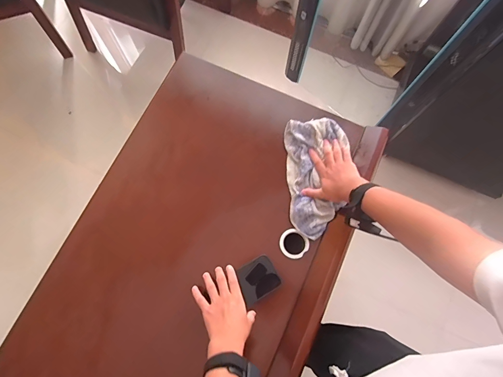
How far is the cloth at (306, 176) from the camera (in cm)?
70.7
